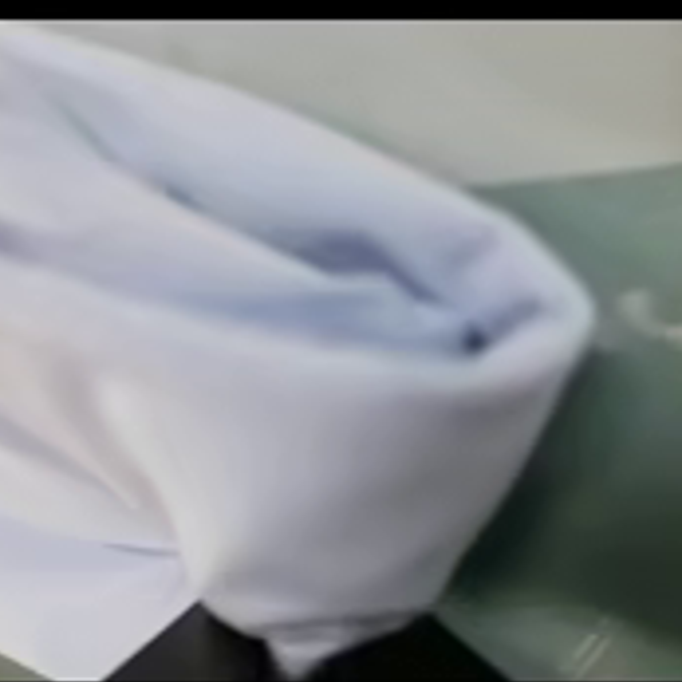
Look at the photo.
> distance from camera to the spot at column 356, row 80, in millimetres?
126 millimetres
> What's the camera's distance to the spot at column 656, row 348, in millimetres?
116 millimetres
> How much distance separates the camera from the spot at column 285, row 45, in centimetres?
13.2 centimetres
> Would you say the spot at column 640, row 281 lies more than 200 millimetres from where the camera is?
nope
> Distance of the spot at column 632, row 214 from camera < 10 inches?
yep
